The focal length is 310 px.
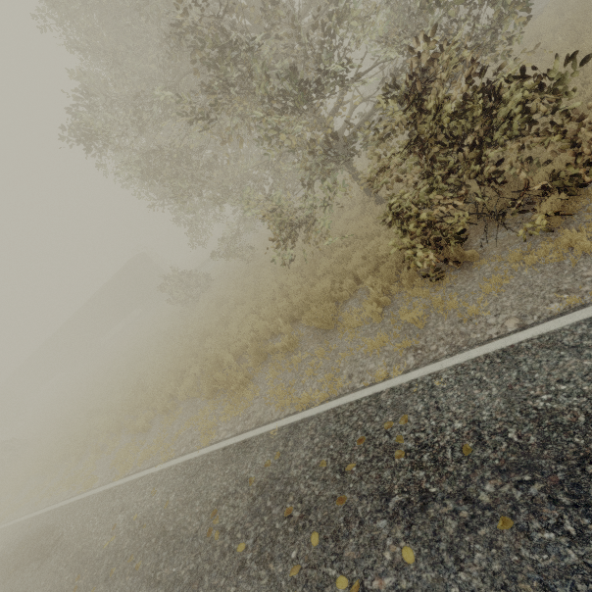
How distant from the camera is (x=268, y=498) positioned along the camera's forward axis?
466 cm

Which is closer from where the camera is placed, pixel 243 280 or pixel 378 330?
pixel 378 330

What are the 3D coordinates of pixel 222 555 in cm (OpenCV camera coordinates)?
(-104, 368, 440)

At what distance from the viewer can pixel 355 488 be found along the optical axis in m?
3.88

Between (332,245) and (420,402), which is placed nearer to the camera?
(420,402)

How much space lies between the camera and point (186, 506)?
5797 mm

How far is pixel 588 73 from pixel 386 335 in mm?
8712

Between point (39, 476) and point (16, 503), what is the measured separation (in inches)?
50.4

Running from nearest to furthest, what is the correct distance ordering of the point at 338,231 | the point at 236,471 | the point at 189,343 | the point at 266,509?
the point at 266,509 → the point at 236,471 → the point at 338,231 → the point at 189,343

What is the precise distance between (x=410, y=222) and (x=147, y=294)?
31.7m

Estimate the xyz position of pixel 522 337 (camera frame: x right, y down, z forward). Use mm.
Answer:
(2886, 529, 3993)

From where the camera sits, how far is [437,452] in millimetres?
3562

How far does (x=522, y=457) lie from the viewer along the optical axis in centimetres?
300

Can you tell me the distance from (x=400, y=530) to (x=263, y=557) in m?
1.92

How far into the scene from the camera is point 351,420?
15.7 feet

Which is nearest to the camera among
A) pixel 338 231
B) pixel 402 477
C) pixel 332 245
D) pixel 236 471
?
pixel 402 477

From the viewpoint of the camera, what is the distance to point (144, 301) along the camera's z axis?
3245 cm

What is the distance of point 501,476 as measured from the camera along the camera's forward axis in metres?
2.99

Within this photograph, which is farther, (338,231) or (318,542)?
(338,231)

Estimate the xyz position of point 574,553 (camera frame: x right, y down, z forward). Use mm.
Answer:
(2087, 1925, 2331)

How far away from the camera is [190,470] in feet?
21.8
